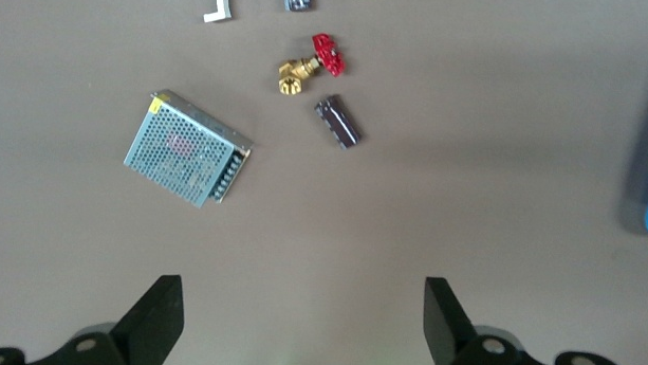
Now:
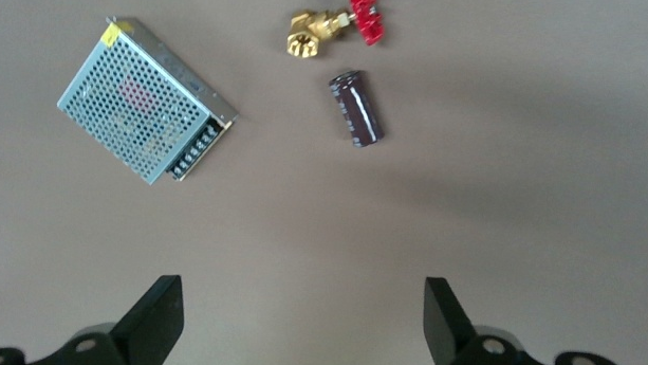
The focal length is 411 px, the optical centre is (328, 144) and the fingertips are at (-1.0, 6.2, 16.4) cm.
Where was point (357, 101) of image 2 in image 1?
[337, 116]
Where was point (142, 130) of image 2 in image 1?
[187, 168]
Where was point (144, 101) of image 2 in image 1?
[186, 147]
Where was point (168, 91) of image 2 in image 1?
[202, 136]
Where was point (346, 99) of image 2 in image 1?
[328, 117]
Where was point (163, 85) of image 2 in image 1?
[197, 133]
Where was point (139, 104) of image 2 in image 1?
[182, 150]
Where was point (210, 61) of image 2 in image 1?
[227, 109]
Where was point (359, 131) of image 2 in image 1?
[342, 138]
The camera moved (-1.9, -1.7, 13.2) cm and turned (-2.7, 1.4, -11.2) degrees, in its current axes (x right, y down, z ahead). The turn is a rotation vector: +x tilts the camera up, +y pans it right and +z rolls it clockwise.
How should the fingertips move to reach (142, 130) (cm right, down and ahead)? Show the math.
Same point in image 1: (187, 168)
Lens distortion: small
Corrected for the turn = (187, 168) rotated by (2.7, -1.4, 11.2) degrees = (176, 120)
Parallax in x = 176 − 142 = 34 px
Pixels from centre = 176 − 328 = -152 px
Depth = (focal length × move right − pixels from centre × move ahead) ÷ parallax = (411 × (-1.9) − (-152) × 13.2) ÷ 34 = (-780.9 − (-2006.4)) ÷ 34 = 1225.5 ÷ 34 = 36.0 cm
Right of the camera ≈ -16.5 cm
Down from the camera ≈ -1.2 cm
From the fingertips = (right, down, depth) − fingertips = (-16.5, -1.2, 36.0) − (-1.0, 6.2, 16.4) = (-15.5, -7.4, 19.6) cm
Would the fingertips close on that exact spot? no
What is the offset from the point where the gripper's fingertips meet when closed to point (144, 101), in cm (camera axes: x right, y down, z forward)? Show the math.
Same point in image 1: (186, 147)
Lens distortion: small
Corrected for the turn = (186, 147) rotated by (2.7, -1.4, 11.2) degrees = (178, 99)
Parallax in x = 178 − 144 = 34 px
Pixels from centre = 178 − 328 = -150 px
Depth = (focal length × move right − pixels from centre × move ahead) ÷ parallax = (411 × (-1.9) − (-150) × 13.2) ÷ 34 = (-780.9 − (-1980)) ÷ 34 = 1199.1 ÷ 34 = 35.3 cm
Right of the camera ≈ -16.0 cm
Down from the camera ≈ -3.7 cm
From the fingertips = (right, down, depth) − fingertips = (-16.0, -3.7, 35.3) − (-1.0, 6.2, 16.4) = (-15.0, -9.9, 18.9) cm
Would the fingertips close on that exact spot? no
